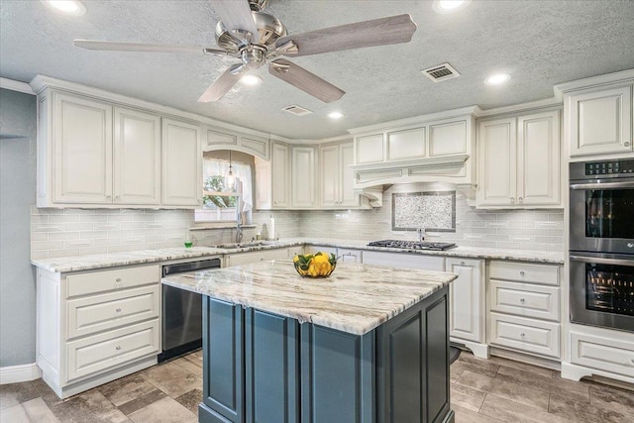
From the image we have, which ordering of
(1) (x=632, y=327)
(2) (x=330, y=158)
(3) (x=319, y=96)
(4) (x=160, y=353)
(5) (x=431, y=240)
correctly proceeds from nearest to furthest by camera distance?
1. (3) (x=319, y=96)
2. (1) (x=632, y=327)
3. (4) (x=160, y=353)
4. (5) (x=431, y=240)
5. (2) (x=330, y=158)

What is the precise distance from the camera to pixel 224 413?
6.68 feet

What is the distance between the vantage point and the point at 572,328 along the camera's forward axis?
284 cm

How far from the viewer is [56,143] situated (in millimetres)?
2779

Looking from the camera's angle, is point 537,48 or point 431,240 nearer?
point 537,48

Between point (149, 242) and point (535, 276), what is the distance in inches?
153

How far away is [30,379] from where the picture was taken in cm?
285

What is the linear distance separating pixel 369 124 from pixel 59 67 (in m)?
3.10

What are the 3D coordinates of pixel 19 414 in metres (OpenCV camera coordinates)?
(-2.09, 1.42, 2.35)

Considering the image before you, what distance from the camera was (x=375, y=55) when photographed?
93.7 inches

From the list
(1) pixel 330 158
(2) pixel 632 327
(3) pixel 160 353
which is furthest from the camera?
(1) pixel 330 158

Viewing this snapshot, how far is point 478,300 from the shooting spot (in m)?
3.29

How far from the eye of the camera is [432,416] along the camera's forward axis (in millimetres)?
1958

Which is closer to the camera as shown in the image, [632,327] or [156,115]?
[632,327]

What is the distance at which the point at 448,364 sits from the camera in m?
2.19

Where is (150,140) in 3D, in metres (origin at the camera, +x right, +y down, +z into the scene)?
(-1.71, -0.73, 3.42)

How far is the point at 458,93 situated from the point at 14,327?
14.6 ft

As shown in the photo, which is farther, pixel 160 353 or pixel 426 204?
pixel 426 204

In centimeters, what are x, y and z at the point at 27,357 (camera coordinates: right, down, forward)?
(-249, 125, 288)

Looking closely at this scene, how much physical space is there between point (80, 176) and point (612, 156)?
4433 millimetres

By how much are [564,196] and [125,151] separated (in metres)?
4.02

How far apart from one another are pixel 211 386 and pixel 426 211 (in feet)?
10.5

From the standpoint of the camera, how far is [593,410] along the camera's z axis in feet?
7.83
